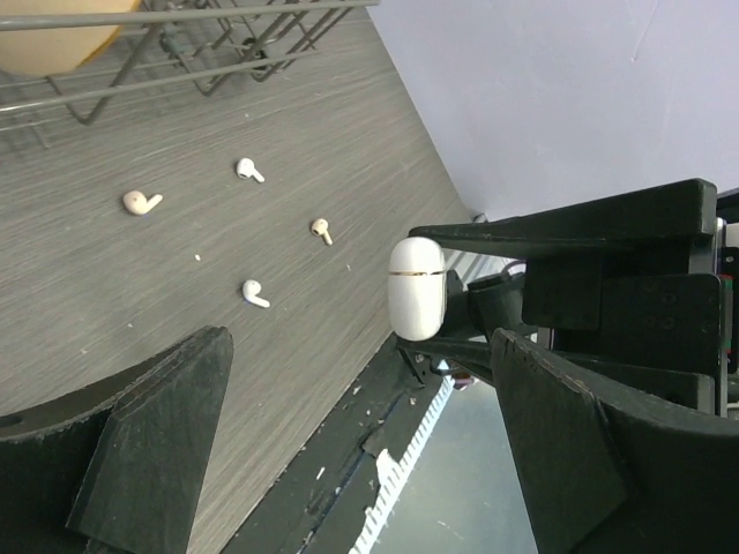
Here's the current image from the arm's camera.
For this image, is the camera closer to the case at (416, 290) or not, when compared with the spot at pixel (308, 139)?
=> Yes
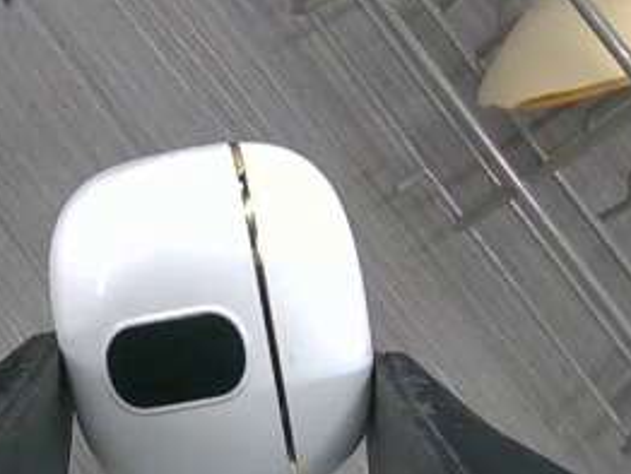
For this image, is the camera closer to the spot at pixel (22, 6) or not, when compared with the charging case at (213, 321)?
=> No
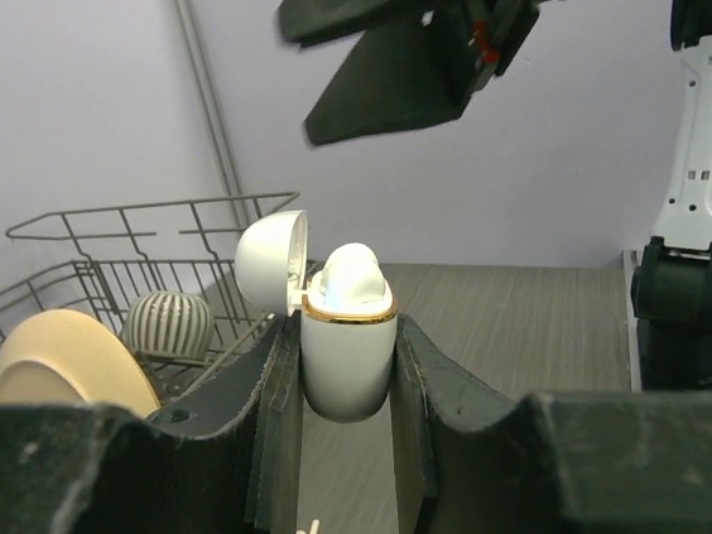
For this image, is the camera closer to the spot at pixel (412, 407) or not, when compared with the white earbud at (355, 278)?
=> Yes
